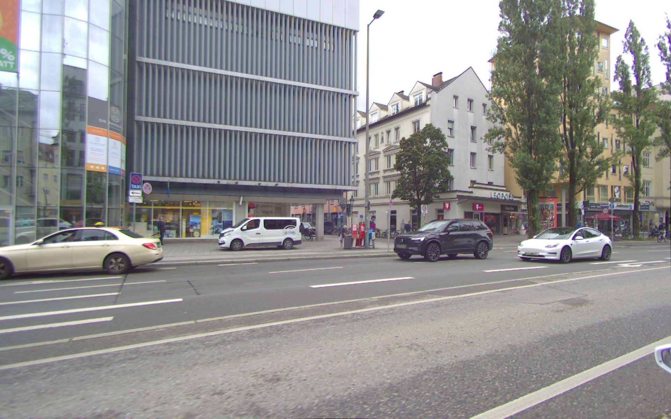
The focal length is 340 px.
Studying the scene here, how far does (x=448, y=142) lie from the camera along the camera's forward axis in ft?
134

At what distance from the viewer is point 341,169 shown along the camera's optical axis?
2919cm

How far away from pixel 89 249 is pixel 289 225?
38.9ft

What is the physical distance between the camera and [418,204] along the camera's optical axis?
3379 cm

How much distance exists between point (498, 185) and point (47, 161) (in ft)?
137

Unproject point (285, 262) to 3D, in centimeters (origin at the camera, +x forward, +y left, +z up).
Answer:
(1308, 202, -184)

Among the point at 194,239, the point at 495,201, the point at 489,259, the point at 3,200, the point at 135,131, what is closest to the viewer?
the point at 489,259

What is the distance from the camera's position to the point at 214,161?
84.5 feet

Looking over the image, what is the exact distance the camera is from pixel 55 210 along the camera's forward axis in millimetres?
17253

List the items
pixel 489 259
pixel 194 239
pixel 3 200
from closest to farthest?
pixel 489 259, pixel 3 200, pixel 194 239

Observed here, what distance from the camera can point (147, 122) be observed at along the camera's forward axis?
78.4 ft

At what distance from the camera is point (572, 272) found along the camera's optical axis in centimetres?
923

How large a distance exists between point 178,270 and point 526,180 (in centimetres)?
2763

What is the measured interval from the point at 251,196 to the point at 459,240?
1827cm

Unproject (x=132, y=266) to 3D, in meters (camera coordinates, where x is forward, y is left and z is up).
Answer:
(12.28, 7.32, -1.87)

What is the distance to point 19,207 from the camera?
731 inches

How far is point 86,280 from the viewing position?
938cm

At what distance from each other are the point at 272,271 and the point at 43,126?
15652 mm

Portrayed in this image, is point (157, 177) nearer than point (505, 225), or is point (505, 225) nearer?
point (157, 177)

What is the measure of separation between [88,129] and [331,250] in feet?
46.7

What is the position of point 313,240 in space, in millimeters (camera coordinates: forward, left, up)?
(27855, 2006, -2191)

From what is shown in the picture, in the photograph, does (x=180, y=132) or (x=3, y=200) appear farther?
(x=180, y=132)
